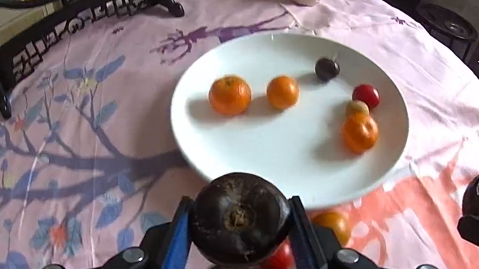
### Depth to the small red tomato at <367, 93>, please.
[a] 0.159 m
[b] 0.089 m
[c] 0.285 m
c

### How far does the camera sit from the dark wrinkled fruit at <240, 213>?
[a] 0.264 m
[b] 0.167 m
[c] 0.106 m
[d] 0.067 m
c

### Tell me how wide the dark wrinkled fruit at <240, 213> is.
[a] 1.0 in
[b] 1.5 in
b

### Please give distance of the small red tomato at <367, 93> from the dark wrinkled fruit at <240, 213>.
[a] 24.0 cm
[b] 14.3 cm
a

